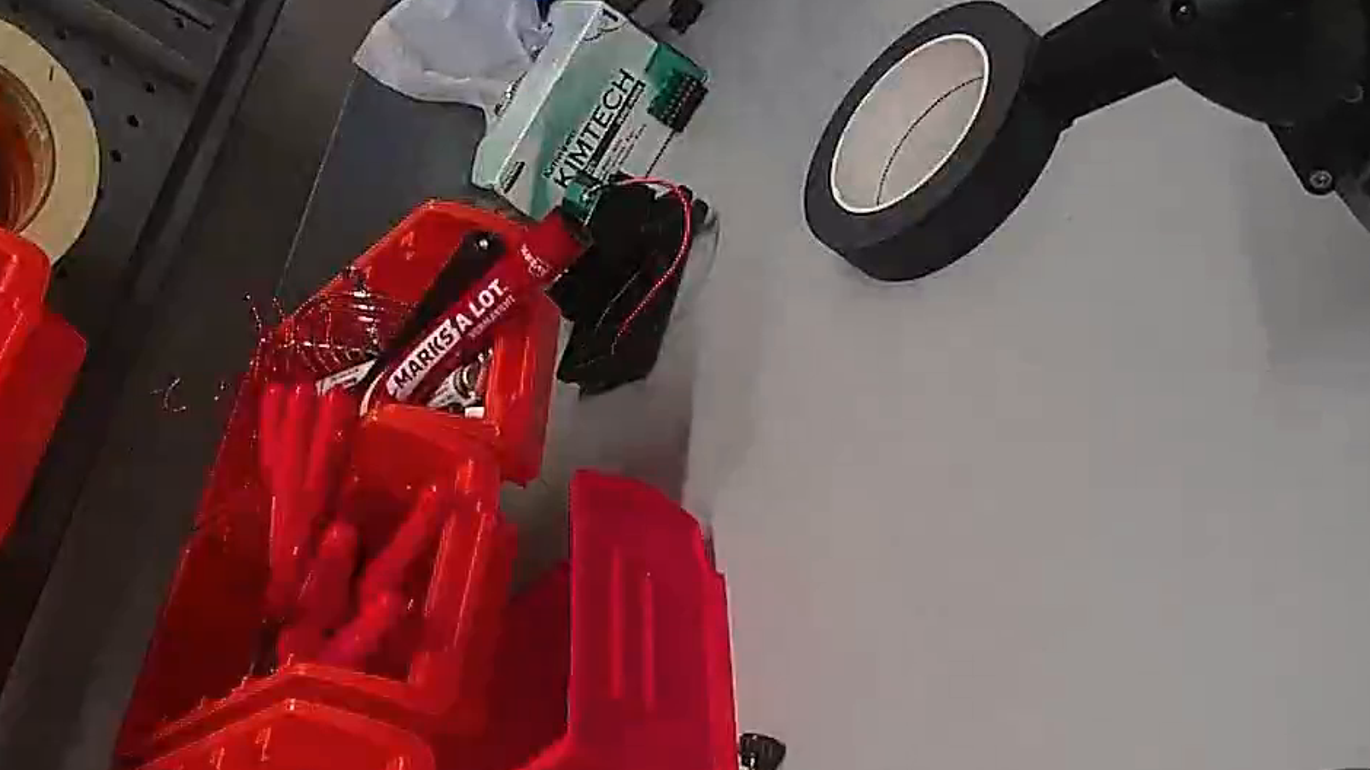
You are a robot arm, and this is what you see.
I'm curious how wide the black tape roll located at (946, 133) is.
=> The black tape roll located at (946, 133) has a width of 106mm.
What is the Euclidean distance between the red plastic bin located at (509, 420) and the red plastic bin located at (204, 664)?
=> The real-world distance between the red plastic bin located at (509, 420) and the red plastic bin located at (204, 664) is approximately 163mm.
